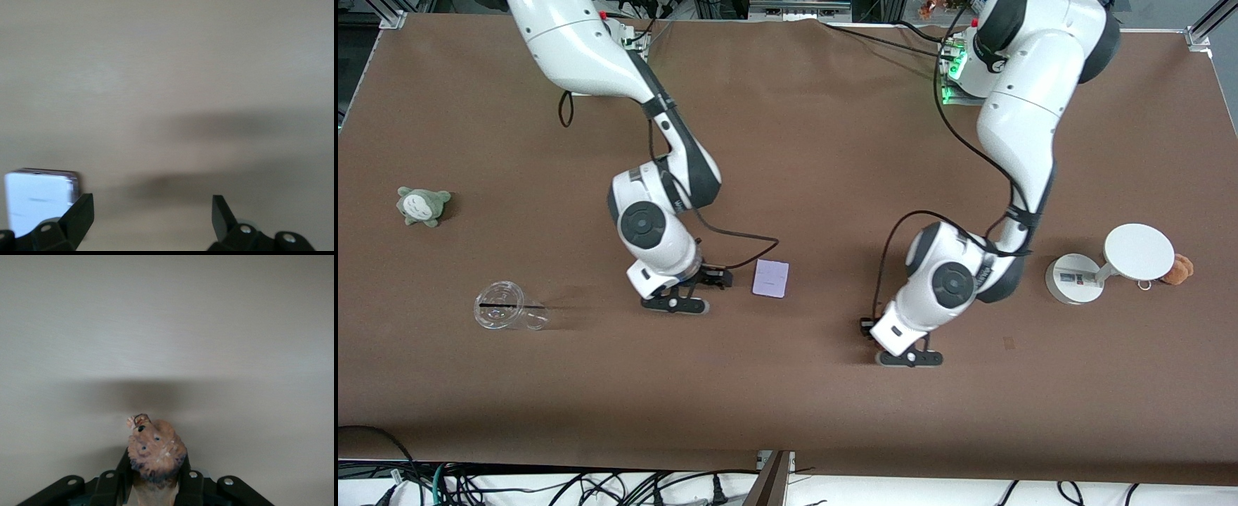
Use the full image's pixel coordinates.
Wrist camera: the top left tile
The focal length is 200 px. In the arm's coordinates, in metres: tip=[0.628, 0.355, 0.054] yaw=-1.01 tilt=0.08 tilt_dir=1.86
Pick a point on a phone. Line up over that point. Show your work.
Phone: at (36, 201)
Spot straight below the gripper: (162, 175)
Error right in the picture ≈ -0.137 m
Error up in the picture ≈ -0.026 m
Picture right, in the arm's axes = (cos(yaw), sin(yaw)) = (cos(-1.01), sin(-1.01)) = (0.532, -0.847)
Picture up, in the arm's axes = (-sin(yaw), cos(yaw)) = (0.847, 0.532)
Move = error right × picture right + error up × picture up = -0.137 × (0.532, -0.847) + (-0.026) × (0.847, 0.532) = (-0.095, 0.102) m
Goal = tip + move = (0.628, 0.355) + (-0.095, 0.102) = (0.533, 0.457) m
Length of the move = √((-0.095)² + 0.102²) = 0.139 m
Already lined up (within 0.02 m)? 0.139 ≥ 0.02, so no
